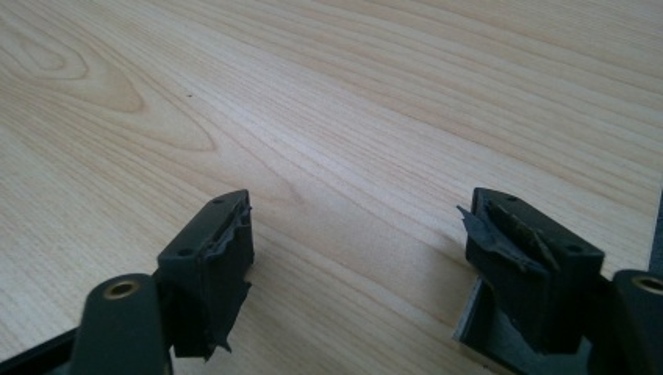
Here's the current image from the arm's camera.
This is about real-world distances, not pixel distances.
Input: The spot at pixel (218,135) to the spot at pixel (146,177), how far? A rough figure will do.
Output: 3 cm
Input: What distance is there between the spot at pixel (266,113) and the spot at pixel (265,222)? A rough figure will do.
Output: 5 cm
Input: Compute the norm of the vector from the spot at pixel (282,347) to the spot at pixel (138,158). A rough figure will do.
Output: 9 cm
Input: Which of the spot at pixel (146,177) or the spot at pixel (282,347) is the shorter distance from the camera?
Output: The spot at pixel (282,347)
Input: Distance of the spot at pixel (138,158) from the lens? A rough figure will do.
Output: 13 cm
Input: Is the spot at pixel (60,208) less than 20 cm from the camera? Return a boolean.
Output: True
Input: What's the depth of the spot at pixel (265,222) in this frame? A rough figure will do.
Output: 11 cm
